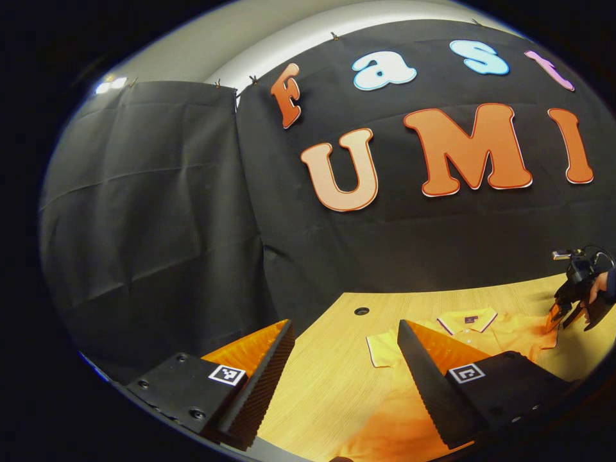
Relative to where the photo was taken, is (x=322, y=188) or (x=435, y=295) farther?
(x=322, y=188)

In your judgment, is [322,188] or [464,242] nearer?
[464,242]

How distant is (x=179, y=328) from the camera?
620 mm

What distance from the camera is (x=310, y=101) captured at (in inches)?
28.17

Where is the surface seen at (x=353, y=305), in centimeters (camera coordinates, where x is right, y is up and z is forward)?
(17.0, -33.0, 73.4)

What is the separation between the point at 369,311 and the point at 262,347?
64.7 centimetres

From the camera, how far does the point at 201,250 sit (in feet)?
2.557

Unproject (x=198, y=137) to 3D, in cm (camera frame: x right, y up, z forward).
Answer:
(-56.5, 51.7, 81.9)

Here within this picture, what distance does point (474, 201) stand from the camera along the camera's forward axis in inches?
19.01

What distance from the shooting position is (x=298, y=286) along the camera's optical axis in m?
0.939

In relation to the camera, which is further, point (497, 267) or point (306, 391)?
point (497, 267)

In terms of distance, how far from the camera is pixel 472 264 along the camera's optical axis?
535mm

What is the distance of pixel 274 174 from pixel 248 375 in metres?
0.908

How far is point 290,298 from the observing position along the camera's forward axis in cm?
96.4

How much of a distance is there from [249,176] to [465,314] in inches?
43.65

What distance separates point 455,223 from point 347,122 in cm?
56.0

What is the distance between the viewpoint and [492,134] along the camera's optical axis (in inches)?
14.12

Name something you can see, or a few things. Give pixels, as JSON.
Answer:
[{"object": "shirt", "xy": [511, 328]}]
